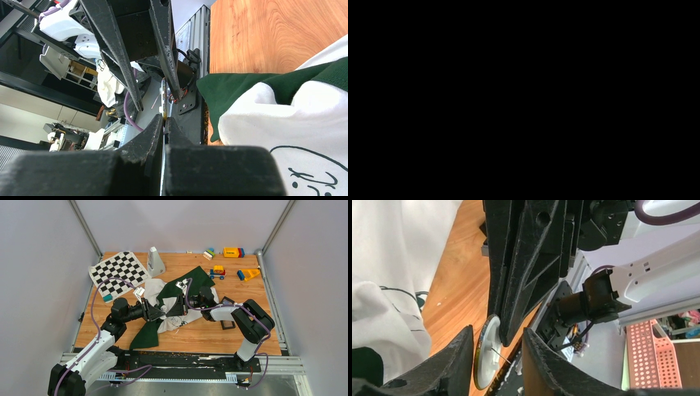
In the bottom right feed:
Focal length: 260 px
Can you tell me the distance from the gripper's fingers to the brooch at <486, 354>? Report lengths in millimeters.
15 millimeters.
